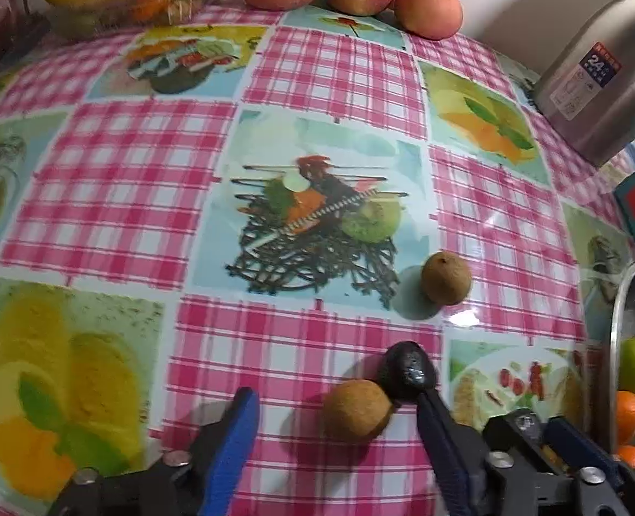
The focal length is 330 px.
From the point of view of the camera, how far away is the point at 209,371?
12.3cm

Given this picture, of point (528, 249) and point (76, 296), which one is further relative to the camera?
point (528, 249)

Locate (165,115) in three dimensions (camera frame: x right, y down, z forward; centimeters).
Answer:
(-9.2, -8.9, 17.4)

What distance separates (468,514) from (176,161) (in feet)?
0.62

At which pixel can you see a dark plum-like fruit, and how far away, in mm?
[408, 372], 115 mm

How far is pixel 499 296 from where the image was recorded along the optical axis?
0.532 ft

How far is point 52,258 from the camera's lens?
0.13m

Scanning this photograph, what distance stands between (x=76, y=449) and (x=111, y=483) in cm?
6.7

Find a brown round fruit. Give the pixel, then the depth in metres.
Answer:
(356,416), 0.105 metres

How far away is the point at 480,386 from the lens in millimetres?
139

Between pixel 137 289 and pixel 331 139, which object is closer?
pixel 137 289

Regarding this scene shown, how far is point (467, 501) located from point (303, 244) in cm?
12.3

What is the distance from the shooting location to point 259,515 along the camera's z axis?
3.94 inches

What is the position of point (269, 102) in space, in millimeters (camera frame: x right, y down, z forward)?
(-30, -98, 190)

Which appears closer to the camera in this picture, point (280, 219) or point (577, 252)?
point (280, 219)

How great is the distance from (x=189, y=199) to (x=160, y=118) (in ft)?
0.22

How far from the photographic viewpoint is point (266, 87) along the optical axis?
196 mm

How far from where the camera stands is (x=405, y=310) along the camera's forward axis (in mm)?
148

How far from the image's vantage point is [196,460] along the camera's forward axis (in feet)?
0.23
